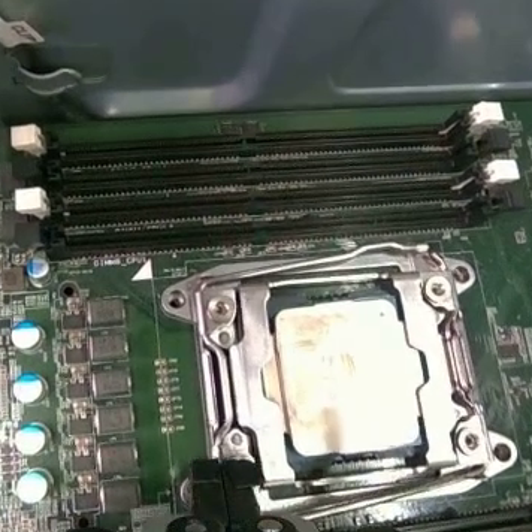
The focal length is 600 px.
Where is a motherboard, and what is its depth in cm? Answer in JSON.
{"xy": [60, 313], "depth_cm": 17.7}
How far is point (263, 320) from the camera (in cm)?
17.6
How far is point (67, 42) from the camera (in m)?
0.162
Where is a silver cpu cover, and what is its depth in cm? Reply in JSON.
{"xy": [335, 357], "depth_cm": 17.4}
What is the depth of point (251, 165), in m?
0.193
